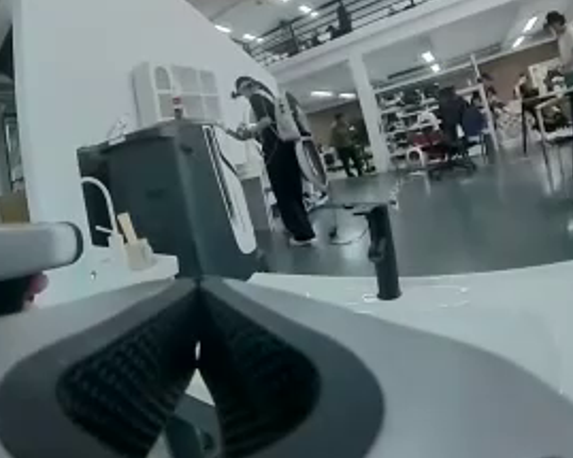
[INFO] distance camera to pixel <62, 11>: 1.20 m
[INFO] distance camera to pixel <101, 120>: 2.25 m
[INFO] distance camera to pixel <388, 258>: 0.63 m
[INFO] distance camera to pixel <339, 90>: 6.08 m
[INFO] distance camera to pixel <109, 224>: 1.51 m
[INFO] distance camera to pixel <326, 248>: 2.66 m
